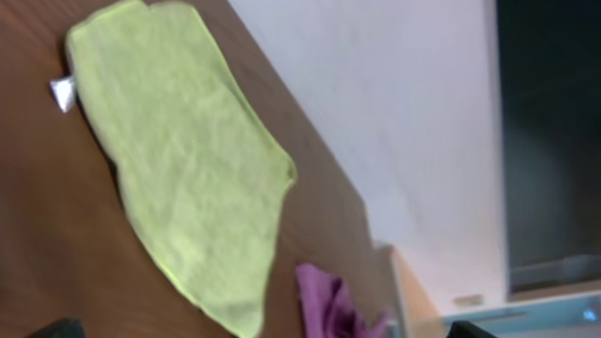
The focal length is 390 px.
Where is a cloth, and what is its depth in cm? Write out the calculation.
Pixel: (206, 170)
Opposite edges: (96, 13), (267, 280)
Size in the image = sqrt((267 - 96)**2 + (280 - 13)**2) = 317 px
Physical size ~ 31.1 cm
Depth = focal length * physical size / size in the image = 390 * 31.1 / 317 = 38.3 cm
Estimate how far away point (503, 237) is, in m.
1.471
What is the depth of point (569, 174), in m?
1.158
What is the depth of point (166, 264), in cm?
30.5
